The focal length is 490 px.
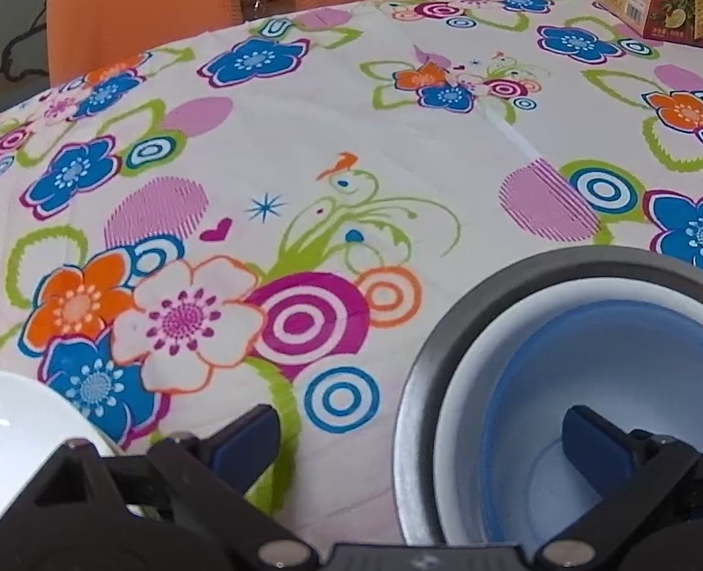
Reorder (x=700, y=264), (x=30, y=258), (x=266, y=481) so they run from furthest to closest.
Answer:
(x=30, y=258)
(x=700, y=264)
(x=266, y=481)

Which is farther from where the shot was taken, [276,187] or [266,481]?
[276,187]

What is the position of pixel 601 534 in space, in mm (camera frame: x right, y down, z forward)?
(36, 38, 59)

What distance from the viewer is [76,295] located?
21.9 centimetres

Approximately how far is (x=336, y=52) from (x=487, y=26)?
14.4 cm

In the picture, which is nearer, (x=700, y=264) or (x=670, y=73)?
(x=700, y=264)

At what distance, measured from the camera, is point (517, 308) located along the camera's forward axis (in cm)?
13.2

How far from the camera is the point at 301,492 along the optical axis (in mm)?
154

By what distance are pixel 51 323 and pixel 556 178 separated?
0.275 metres

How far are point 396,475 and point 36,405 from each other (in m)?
0.117

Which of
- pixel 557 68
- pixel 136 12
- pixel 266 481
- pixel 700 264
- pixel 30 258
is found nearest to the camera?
pixel 266 481

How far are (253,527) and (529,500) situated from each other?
105 millimetres

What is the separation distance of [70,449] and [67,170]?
0.886 feet

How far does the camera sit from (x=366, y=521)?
5.73 inches

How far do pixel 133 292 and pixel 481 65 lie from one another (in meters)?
0.285

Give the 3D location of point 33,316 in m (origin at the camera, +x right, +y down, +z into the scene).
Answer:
(-0.168, 0.015, 0.214)

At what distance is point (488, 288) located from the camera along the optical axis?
0.453 feet

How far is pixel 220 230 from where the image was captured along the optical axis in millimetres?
236

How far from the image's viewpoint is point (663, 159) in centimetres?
25.0

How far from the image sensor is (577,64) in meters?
0.333

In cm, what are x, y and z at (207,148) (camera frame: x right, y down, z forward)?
(-9.1, -8.4, 28.4)

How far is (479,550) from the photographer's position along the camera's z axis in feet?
0.193

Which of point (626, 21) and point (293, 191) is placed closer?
point (293, 191)
